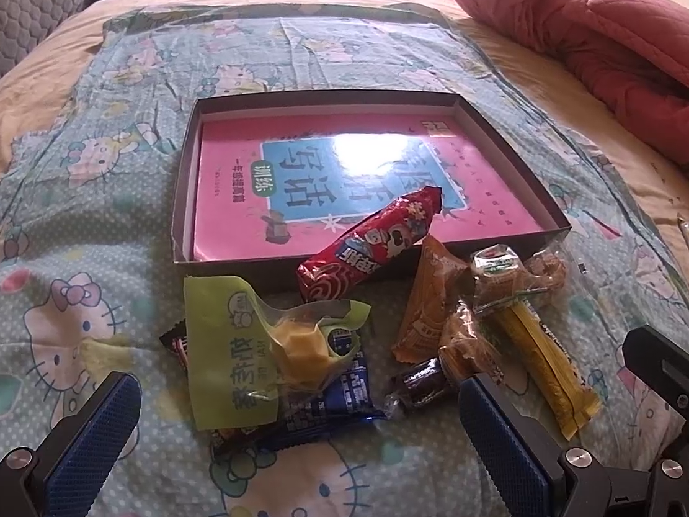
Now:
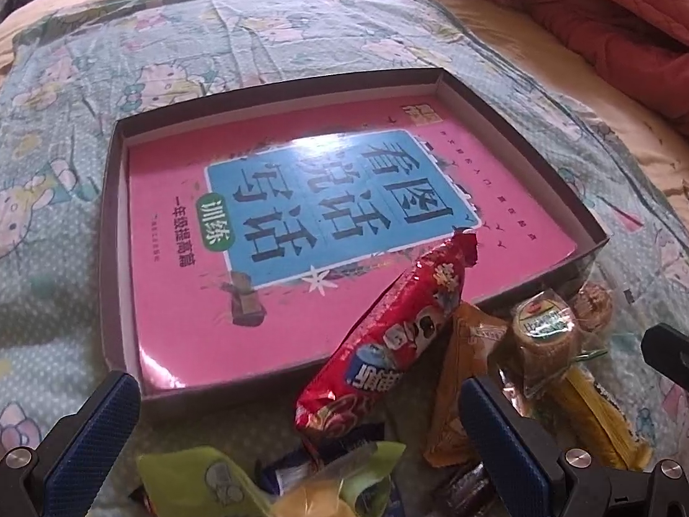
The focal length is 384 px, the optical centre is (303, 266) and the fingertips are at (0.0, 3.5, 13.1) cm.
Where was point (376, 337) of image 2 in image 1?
[360, 234]
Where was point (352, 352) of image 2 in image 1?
[342, 241]
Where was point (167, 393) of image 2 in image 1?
[208, 261]
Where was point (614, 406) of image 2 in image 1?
[560, 348]
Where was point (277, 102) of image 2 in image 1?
[323, 105]
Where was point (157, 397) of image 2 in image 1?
[200, 262]
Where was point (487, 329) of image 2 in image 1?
[449, 260]
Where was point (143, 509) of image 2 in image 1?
[169, 352]
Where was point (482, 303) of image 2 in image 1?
[448, 244]
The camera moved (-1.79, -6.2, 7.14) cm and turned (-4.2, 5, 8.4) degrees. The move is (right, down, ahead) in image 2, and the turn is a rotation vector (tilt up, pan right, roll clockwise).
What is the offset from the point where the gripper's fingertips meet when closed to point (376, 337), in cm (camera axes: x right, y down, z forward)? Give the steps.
Match in image 1: (360, 234)
Lens distortion: small
With the camera's turn undone = (360, 234) rotated by (4.2, -5, -8.4) degrees = (319, 200)
Disparity in y = 200 - 337 = -137 px
Pixels from centre = 200 - 266 = -66 px
Depth = (focal length * move down - pixels from centre * move ahead) / disparity = (384 * (-6.2) - (-66) * 7.14) / (-137) = (-2380.8 - (-471.24)) / (-137) = -1909.56 / (-137) = 13.9 cm
Right of the camera = (x - centre x) * depth / focal length = (376 - 303) * 13.9 / 384 = 2.6 cm
Down from the camera = (y - centre y) * depth / focal length = (337 - 266) * 13.9 / 384 = 2.6 cm
From the fingertips = (right, down, depth) - fingertips = (2.6, 2.6, 13.9) - (0.0, 3.5, 13.1) = (2.6, -0.9, 0.8) cm
Between the fingers? maybe
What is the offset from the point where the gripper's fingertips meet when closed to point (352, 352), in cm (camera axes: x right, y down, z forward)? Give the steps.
Match in image 1: (342, 241)
Lens distortion: small
With the camera's turn undone = (342, 241) rotated by (4.2, -5, -8.4) degrees = (302, 210)
Disparity in y = 210 - 352 = -142 px
Pixels from centre = 210 - 266 = -56 px
Depth = (focal length * move down - pixels from centre * move ahead) / disparity = (384 * (-6.2) - (-56) * 7.14) / (-142) = (-2380.8 - (-399.84)) / (-142) = -1980.96 / (-142) = 14.0 cm
Right of the camera = (x - centre x) * depth / focal length = (352 - 303) * 14.0 / 384 = 1.8 cm
Down from the camera = (y - centre y) * depth / focal length = (352 - 266) * 14.0 / 384 = 3.1 cm
From the fingertips = (right, down, depth) - fingertips = (1.8, 3.1, 14.0) - (0.0, 3.5, 13.1) = (1.8, -0.4, 0.9) cm
Between the fingers? maybe
